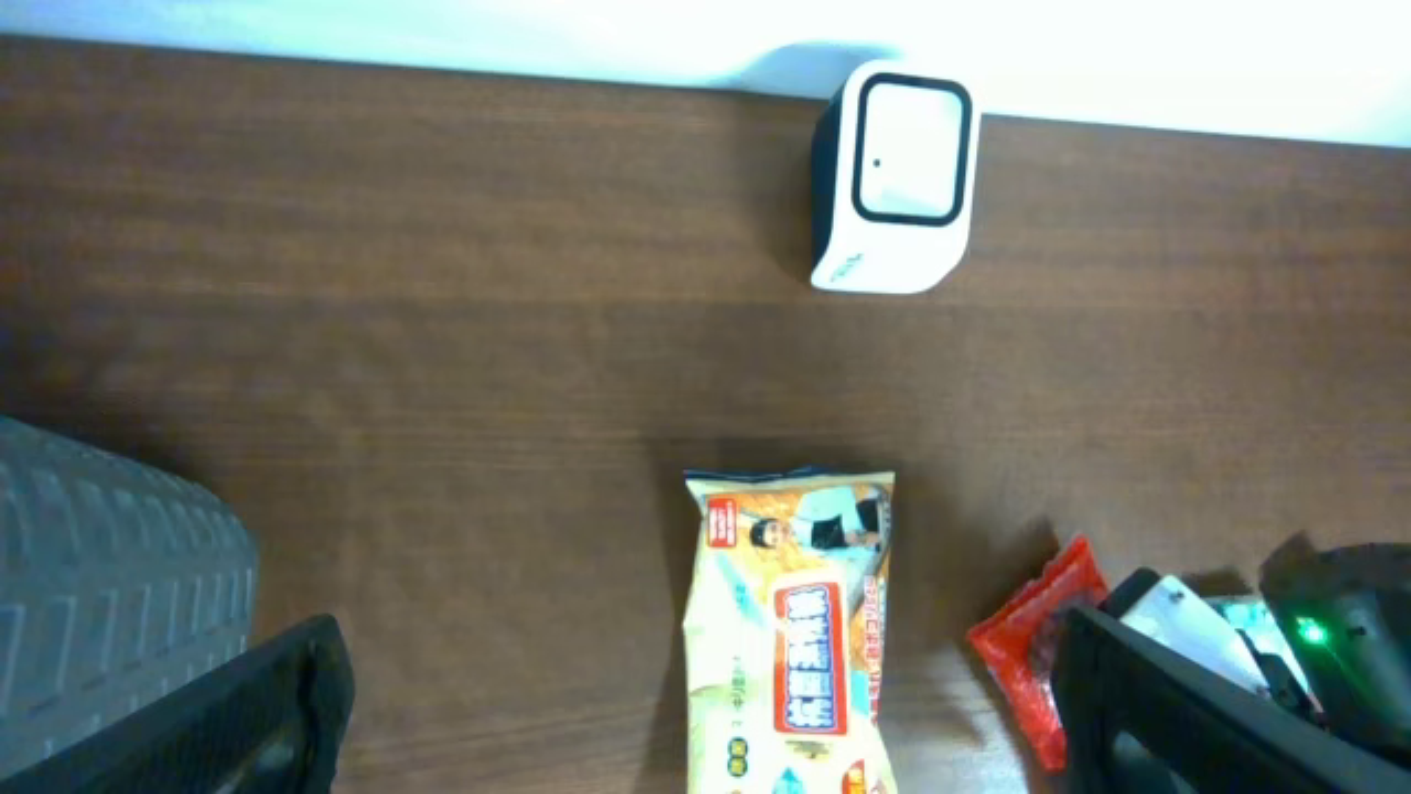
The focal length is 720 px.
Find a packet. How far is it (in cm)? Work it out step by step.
Location: (785, 607)
Edge pixels: (684, 634), (882, 631)
Apparent size = sqrt((882 - 684)^2 + (634 - 631)^2) = 198 px
Real size ≈ 11.6 cm
Distance = focal length * real size / apparent size = 720 * 11.6 / 198 = 42.2 cm
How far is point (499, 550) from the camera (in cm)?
41.8
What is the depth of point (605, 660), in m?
0.419
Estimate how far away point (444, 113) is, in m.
0.452
